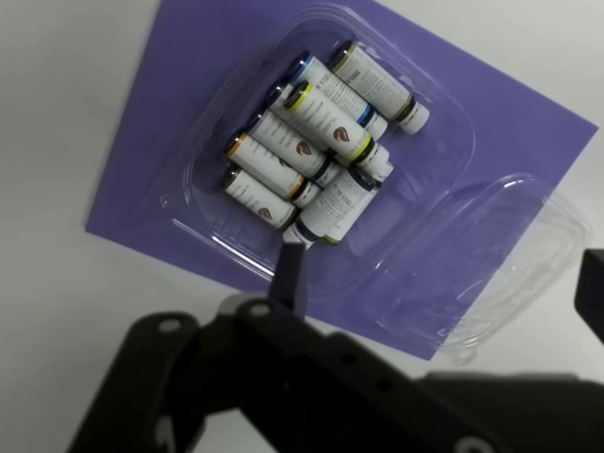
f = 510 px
If you measured the open lid with a tape, what would you get along its longest side?

About 7.5 in.

Which one is less deep in the scene, the open lid or the yellow-banded bottle?

The yellow-banded bottle.

Give the depth of the purple mat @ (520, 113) relative to the camera.

About 15.4 in.

